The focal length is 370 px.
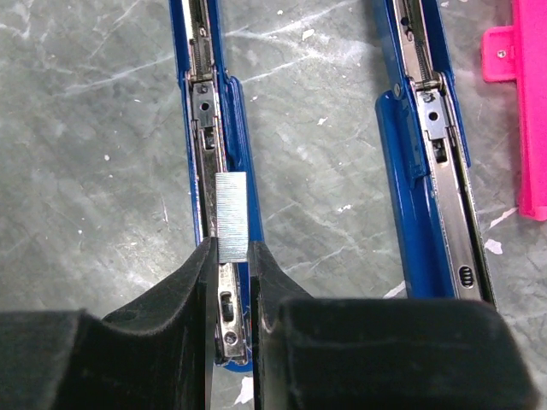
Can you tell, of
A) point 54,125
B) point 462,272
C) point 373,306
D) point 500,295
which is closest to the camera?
point 373,306

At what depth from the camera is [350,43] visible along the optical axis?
0.199 metres

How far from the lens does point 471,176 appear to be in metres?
0.191

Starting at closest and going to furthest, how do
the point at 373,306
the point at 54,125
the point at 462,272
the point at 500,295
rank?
the point at 373,306
the point at 462,272
the point at 500,295
the point at 54,125

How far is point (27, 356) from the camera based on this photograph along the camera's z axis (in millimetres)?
30

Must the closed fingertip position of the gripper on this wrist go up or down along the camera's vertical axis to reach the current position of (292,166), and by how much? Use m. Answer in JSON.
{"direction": "up", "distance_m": 0.038}

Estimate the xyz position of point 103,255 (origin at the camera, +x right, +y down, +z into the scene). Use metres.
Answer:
(-0.095, 0.028, 0.201)

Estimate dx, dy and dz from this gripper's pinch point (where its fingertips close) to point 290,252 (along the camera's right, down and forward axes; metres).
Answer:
(0.024, 0.007, 0.046)

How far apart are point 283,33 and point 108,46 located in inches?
3.99

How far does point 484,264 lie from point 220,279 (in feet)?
0.371

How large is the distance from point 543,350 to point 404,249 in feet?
0.265

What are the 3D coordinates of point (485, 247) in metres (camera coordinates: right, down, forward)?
(0.104, 0.021, 0.189)

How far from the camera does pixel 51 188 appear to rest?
0.205 metres

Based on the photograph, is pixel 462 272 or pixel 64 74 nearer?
pixel 462 272

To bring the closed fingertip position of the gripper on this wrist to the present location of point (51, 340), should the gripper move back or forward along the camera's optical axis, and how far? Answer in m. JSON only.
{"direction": "back", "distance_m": 0.117}

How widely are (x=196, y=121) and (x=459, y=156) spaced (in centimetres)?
11.9

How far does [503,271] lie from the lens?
18.8 cm

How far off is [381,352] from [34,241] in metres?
0.226

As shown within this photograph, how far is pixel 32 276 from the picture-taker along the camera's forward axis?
203 millimetres

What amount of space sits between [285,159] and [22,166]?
15.3 centimetres

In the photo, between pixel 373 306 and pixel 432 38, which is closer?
pixel 373 306

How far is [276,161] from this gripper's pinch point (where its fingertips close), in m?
0.066

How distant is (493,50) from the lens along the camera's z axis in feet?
0.609

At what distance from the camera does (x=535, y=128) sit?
176 millimetres

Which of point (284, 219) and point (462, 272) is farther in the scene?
point (284, 219)

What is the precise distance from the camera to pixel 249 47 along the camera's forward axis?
0.663ft

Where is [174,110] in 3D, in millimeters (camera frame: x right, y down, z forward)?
(-55, -53, 203)
